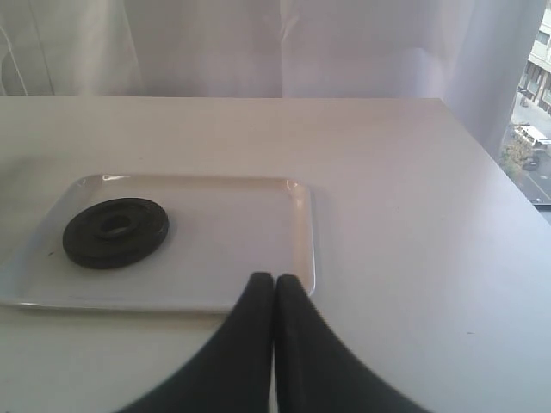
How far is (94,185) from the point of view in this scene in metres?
0.433

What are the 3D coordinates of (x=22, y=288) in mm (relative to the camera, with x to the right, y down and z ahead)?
(-188, 74, 321)

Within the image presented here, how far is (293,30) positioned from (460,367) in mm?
492

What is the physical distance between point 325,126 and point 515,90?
0.921 ft

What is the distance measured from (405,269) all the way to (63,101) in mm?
569

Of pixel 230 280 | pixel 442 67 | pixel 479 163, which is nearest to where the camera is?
pixel 230 280

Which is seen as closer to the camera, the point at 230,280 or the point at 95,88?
the point at 230,280

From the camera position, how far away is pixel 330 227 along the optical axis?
0.364m

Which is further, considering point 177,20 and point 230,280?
point 177,20

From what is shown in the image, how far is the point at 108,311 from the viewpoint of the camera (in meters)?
0.294

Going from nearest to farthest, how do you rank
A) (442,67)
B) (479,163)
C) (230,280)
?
(230,280)
(479,163)
(442,67)

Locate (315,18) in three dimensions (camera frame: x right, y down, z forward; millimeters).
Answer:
(57, -238, 593)

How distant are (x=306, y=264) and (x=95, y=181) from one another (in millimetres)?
247

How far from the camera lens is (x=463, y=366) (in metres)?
0.249

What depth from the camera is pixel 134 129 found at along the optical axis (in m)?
0.555

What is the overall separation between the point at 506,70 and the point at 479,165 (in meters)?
0.233

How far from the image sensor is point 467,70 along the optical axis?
1.987 ft

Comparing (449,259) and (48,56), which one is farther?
(48,56)

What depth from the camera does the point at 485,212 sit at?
0.368m

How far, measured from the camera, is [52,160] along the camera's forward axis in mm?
491

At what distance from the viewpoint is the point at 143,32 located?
2.071 feet

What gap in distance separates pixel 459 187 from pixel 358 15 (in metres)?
0.304

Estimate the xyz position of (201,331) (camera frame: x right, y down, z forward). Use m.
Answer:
(-0.047, 0.092, 0.276)
